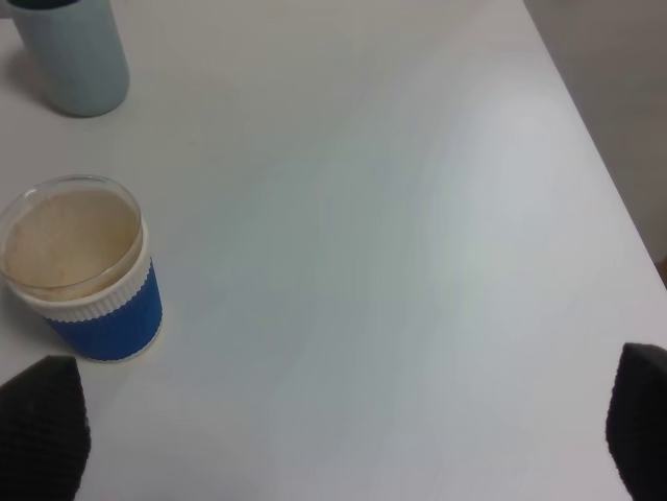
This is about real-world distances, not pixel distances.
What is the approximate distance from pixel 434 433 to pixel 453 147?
0.805 feet

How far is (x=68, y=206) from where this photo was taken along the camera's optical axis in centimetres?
33.7

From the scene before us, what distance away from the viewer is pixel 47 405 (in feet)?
0.34

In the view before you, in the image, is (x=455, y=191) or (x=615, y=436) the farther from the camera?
(x=455, y=191)

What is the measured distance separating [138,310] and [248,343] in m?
0.07

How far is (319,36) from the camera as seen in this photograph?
23.52 inches

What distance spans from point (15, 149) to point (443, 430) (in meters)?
0.36

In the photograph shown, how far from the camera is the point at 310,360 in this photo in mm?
382

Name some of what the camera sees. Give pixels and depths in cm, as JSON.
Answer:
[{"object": "blue cup", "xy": [89, 276], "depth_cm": 31.5}]

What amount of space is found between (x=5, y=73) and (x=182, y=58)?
14.3cm

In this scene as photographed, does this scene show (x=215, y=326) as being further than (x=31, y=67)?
No

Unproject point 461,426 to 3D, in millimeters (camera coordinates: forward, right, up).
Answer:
(363, 71, -99)

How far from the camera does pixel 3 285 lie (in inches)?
15.66

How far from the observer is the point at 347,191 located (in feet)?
1.55

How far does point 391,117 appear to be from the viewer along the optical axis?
1.742ft

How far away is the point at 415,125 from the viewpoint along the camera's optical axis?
20.74 inches

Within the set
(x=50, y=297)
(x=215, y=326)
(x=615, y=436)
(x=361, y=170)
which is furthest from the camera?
(x=361, y=170)

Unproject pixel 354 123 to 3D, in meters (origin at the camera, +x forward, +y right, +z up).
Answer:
(0.523, 0.016, 0.105)
